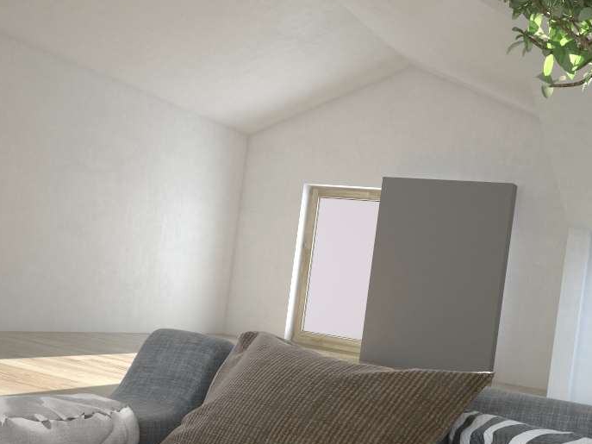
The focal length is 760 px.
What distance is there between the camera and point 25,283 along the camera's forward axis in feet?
25.4

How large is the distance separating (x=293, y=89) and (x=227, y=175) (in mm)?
1556

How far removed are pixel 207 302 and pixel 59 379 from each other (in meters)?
5.22

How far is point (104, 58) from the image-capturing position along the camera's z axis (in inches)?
321

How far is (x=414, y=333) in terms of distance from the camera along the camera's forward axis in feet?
29.0

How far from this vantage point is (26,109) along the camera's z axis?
25.1 feet

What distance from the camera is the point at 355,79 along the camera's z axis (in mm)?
9743

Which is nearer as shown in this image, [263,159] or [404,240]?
[404,240]

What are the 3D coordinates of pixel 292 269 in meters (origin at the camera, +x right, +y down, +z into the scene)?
(-0.04, 0.63, 10.17)

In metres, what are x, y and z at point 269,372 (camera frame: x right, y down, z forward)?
(-0.05, 0.26, 1.30)

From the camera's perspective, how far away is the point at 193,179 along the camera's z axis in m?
9.85

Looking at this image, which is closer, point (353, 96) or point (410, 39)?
point (410, 39)

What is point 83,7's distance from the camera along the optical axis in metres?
7.25

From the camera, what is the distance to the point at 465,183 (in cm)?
877

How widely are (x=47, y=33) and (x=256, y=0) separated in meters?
1.99

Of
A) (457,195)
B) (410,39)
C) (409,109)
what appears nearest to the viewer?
(410,39)

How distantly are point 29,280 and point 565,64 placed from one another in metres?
6.96

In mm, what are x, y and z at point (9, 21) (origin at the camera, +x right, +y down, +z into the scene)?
(-2579, -1785, 7266)

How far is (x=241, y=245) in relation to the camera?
10641 mm

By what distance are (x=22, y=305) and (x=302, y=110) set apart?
449 centimetres

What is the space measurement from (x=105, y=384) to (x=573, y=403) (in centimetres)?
427

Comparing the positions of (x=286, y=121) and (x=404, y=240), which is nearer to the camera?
(x=404, y=240)

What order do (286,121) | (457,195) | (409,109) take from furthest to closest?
(286,121) > (409,109) > (457,195)
